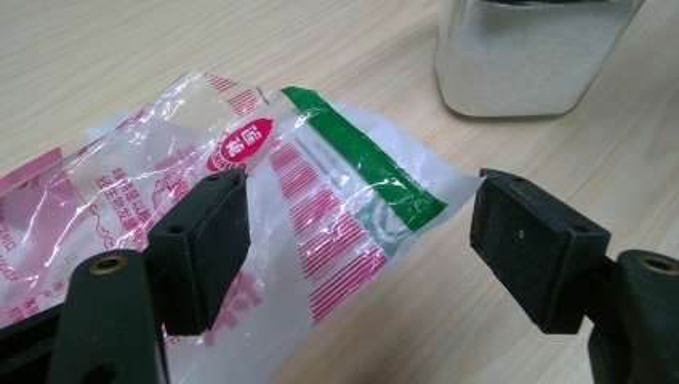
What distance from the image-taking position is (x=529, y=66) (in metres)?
0.162

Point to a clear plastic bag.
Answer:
(321, 184)

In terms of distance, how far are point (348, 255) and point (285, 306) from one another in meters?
0.024

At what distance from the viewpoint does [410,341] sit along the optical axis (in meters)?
0.131

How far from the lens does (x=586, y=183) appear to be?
6.48 inches

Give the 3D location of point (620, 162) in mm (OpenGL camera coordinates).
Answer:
(139, 15, -170)

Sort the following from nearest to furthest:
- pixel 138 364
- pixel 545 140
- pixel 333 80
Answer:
pixel 138 364, pixel 545 140, pixel 333 80

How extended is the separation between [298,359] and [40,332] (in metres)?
0.088

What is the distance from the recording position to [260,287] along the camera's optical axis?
0.108m

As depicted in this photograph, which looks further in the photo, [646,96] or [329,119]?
[646,96]

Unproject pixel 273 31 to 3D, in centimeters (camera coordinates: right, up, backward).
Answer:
(-5.0, 12.2, -26.2)

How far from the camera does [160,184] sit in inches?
5.22

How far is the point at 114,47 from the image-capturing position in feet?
0.876

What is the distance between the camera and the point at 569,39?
151mm

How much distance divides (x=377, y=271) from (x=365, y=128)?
5.1 cm

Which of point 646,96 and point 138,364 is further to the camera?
point 646,96

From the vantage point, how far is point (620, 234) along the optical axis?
14.9 cm

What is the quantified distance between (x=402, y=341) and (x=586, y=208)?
104 millimetres
